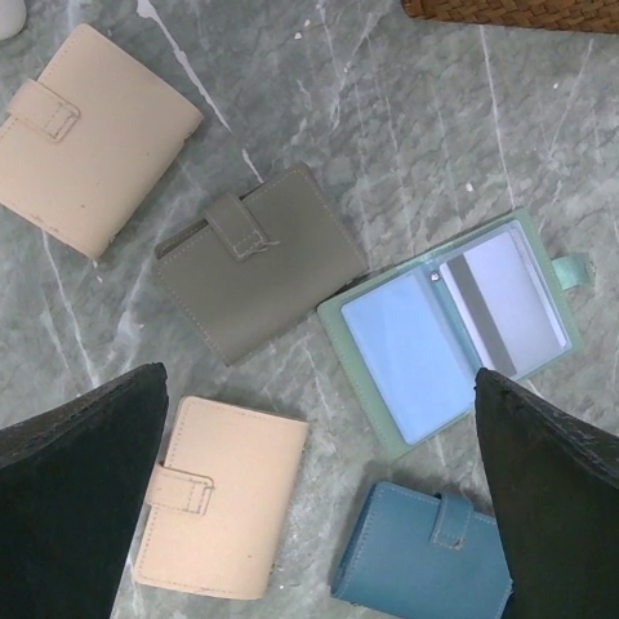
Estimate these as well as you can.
Reading the image from left to right, which do you come to first, the darker blue wallet located at <421, 570> or the grey-brown wallet located at <265, 257>?
The grey-brown wallet
When handing tools across in bottom-to-top image order, which of the darker blue wallet located at <421, 570> or the grey-brown wallet located at <265, 257> passes over last?
The grey-brown wallet
If you extend the line from the grey-brown wallet located at <265, 257> through the darker blue wallet located at <421, 570> beyond the darker blue wallet located at <421, 570>, does it keep heading left or right horizontally?
Right
